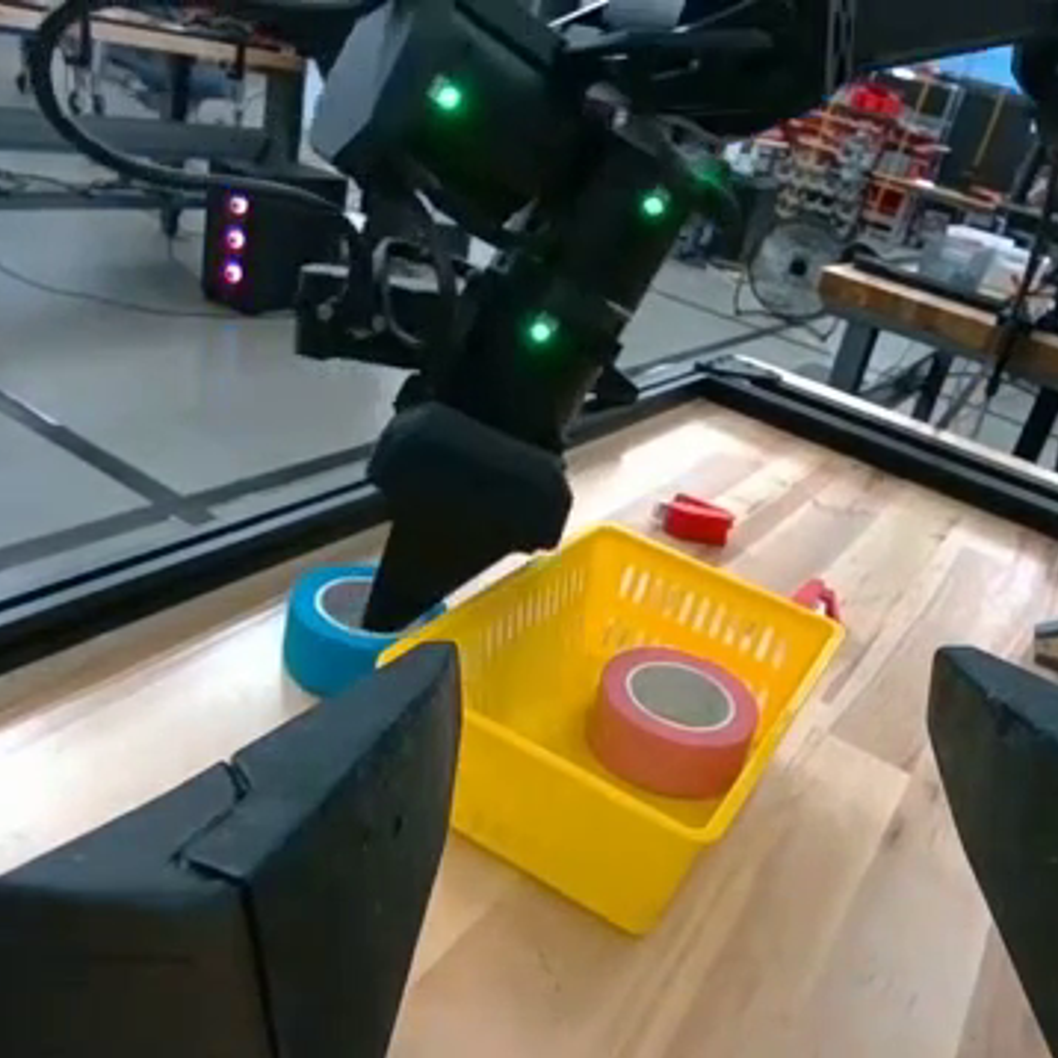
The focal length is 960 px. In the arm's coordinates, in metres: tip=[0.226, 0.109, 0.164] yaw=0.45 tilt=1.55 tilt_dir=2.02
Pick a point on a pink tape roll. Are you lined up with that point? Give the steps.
Pink tape roll: at (672, 719)
Where the gripper would land if lowered straight down: below the picture
Gap right in the picture ≈ 0.041 m
Gap up in the picture ≈ 0.216 m
Picture right, in the arm's axes = (cos(yaw), sin(yaw)) = (cos(0.45), sin(0.45)) = (0.900, 0.435)
Picture up, in the arm's axes = (-sin(yaw), cos(yaw)) = (-0.435, 0.900)
Move = gap right · picture right + gap up · picture up = 0.041 · (0.900, 0.435) + 0.216 · (-0.435, 0.900) = (-0.057, 0.212) m
New position = tip + move = (0.226, 0.109) + (-0.057, 0.212) = (0.169, 0.321) m
Length of the move = √((-0.057)² + 0.212²) = 0.220 m
Lined up (within 0.02 m)? 0.220 ≥ 0.02, so no
